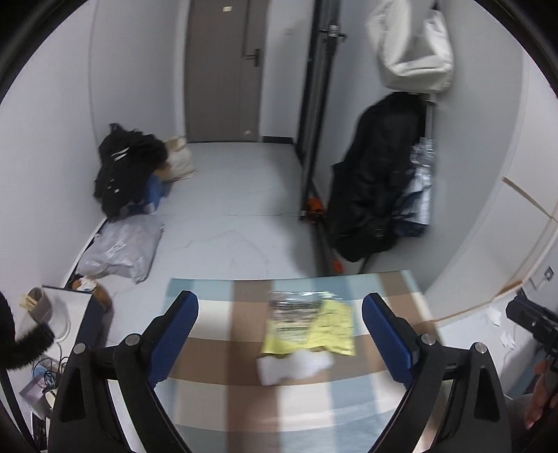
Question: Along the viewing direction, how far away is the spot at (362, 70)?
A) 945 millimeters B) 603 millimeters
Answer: B

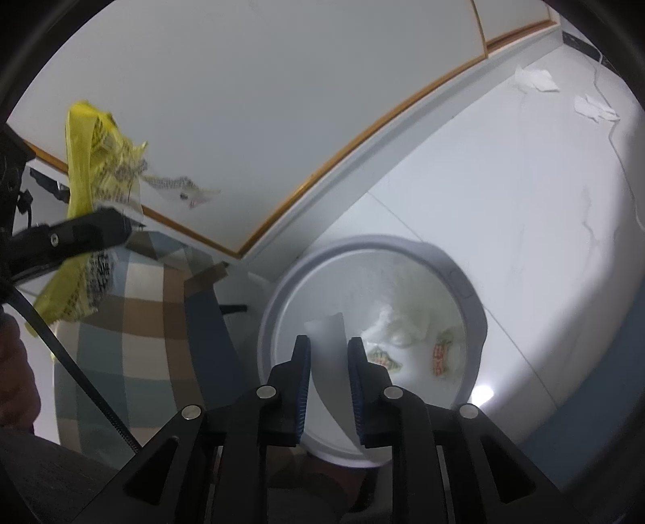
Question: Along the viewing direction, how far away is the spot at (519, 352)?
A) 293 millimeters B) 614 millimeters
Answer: A

